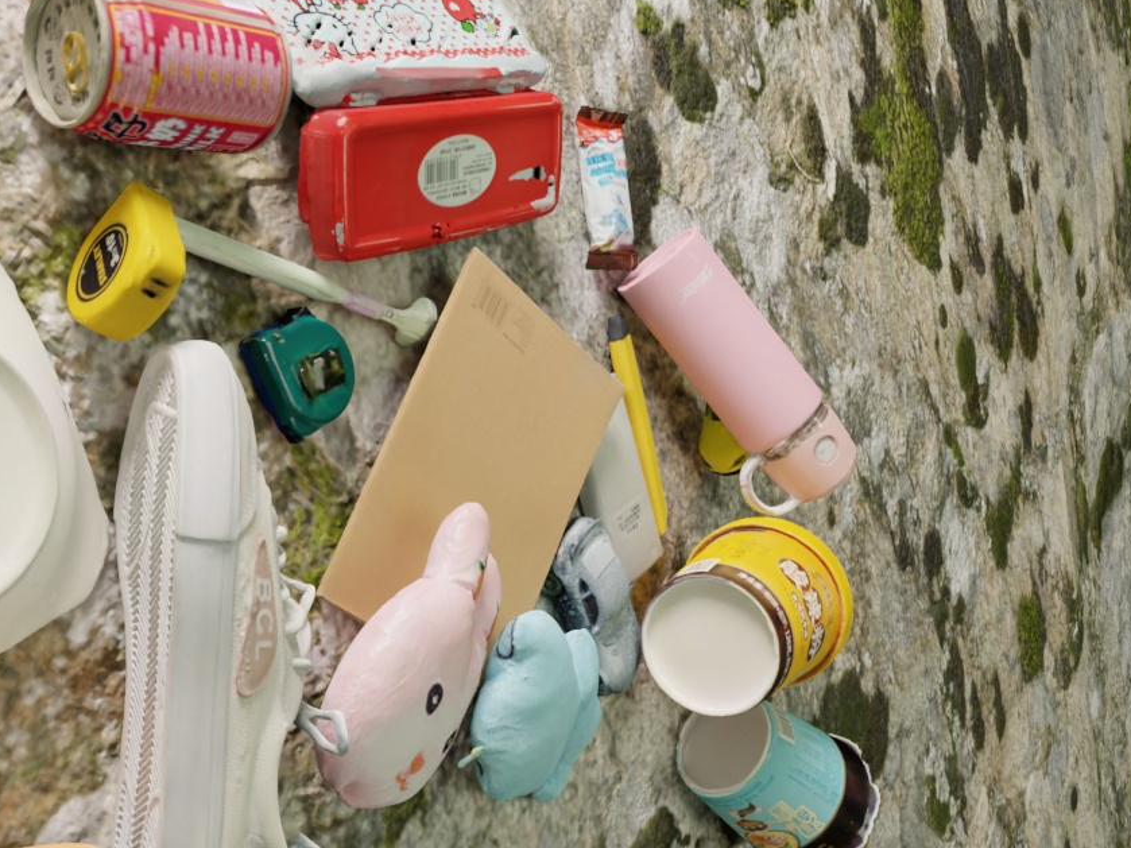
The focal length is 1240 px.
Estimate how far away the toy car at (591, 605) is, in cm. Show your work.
Edges: (563, 536), (630, 684)
Physical span across the line of sight ≈ 10.2 cm
Span in the image = √((630 − 563)² + (684 − 536)²) = 162 px
Distance = focal length × physical span / span in the image = 1240 × 10.2 / 162 = 78.1 cm
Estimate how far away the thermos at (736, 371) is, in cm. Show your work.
Edges: (662, 246), (818, 500)
Physical span across the line of sight ≈ 20.2 cm
Span in the image = √((818 − 662)² + (500 − 246)²) = 298 px
Distance = focal length × physical span / span in the image = 1240 × 20.2 / 298 = 84.1 cm
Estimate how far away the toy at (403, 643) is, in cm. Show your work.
Edges: (487, 516), (345, 805)
Physical span across the line of sight ≈ 16.0 cm
Span in the image = √((487 − 345)² + (805 − 516)²) = 322 px
Distance = focal length × physical span / span in the image = 1240 × 16.0 / 322 = 61.6 cm
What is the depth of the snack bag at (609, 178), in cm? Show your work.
Edges: (600, 108), (611, 270)
Physical span across the line of sight ≈ 10.6 cm
Span in the image = √((611 − 600)² + (270 − 108)²) = 162 px
Distance = focal length × physical span / span in the image = 1240 × 10.6 / 162 = 81.1 cm
